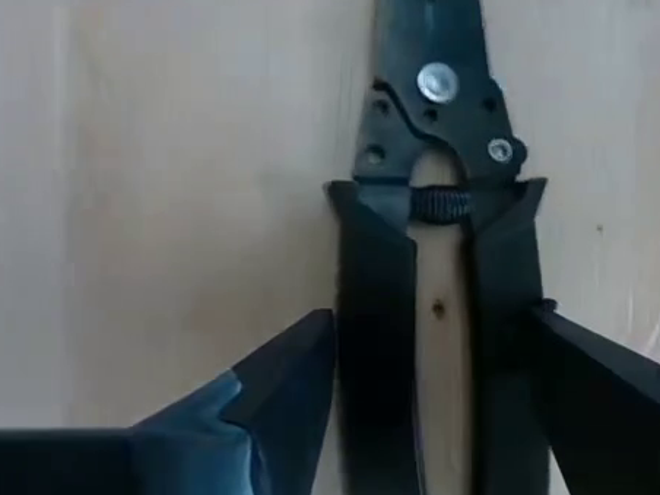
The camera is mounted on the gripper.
pixel x=229, y=183 depth (millimetres):
113
pixel x=326, y=319 distance to camera (millimetres):
100
point-to-point distance pixel x=542, y=168–pixel x=394, y=307 (millimetres):
52
